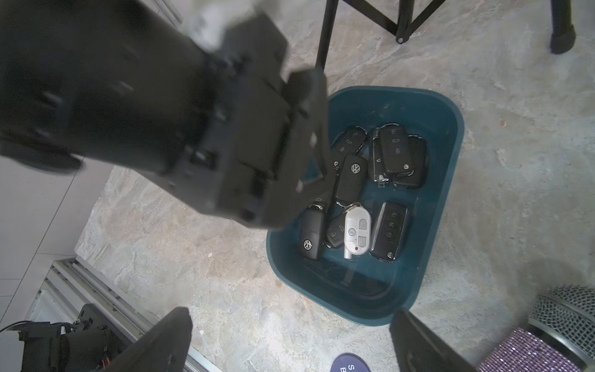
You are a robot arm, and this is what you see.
Query: Tell me the distance from the camera to pixel x=434, y=278. Report lengths in inches. Answer in a sentence.
Result: In camera coordinates, pixel x=434, y=278 has a depth of 9.4 inches.
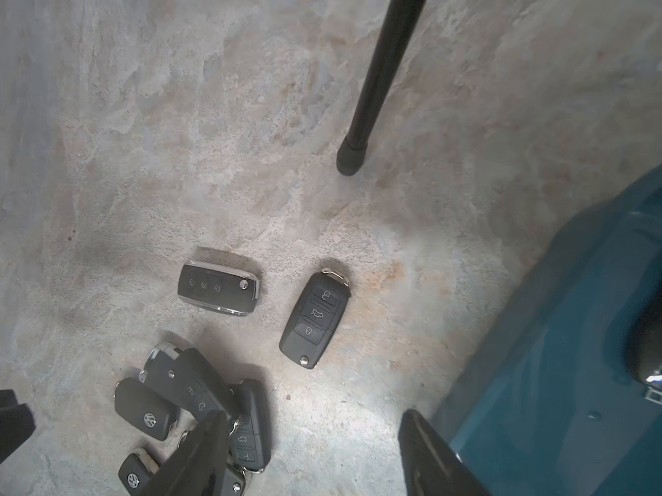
Query: Tell me the distance from the camera to the lone black flip key at x=315, y=320. Report lengths in inches. Answer in a sentence.
Result: In camera coordinates, the lone black flip key at x=315, y=320 has a depth of 7.8 inches.
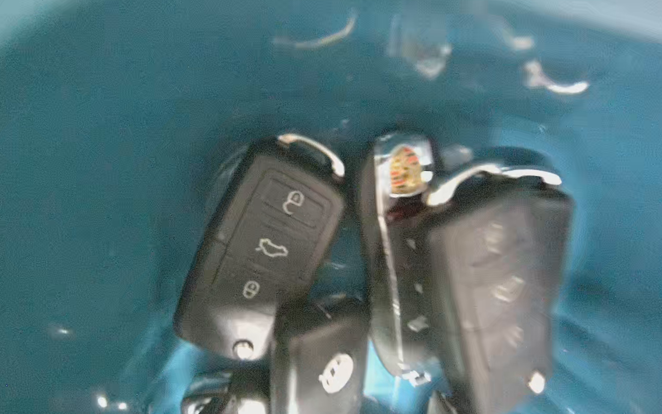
Query: Tell me the distance from the camera to pixel x=600, y=170. Report lengths in inches. Answer in a sentence.
Result: In camera coordinates, pixel x=600, y=170 has a depth of 3.3 inches.
